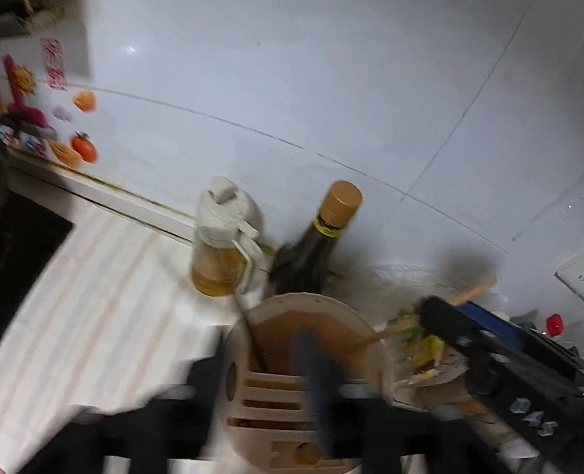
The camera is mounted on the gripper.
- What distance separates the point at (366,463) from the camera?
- Approximately 2.1 in.
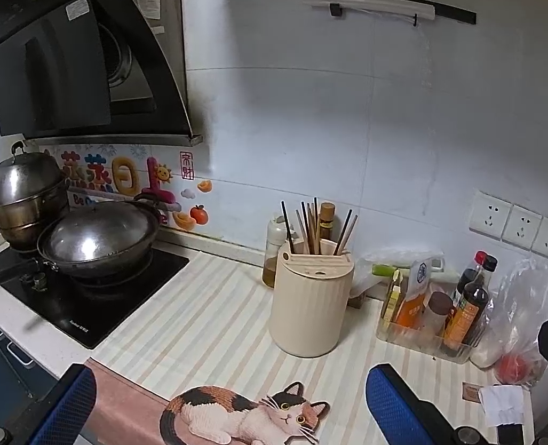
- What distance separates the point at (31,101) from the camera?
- Approximately 26.0 in.
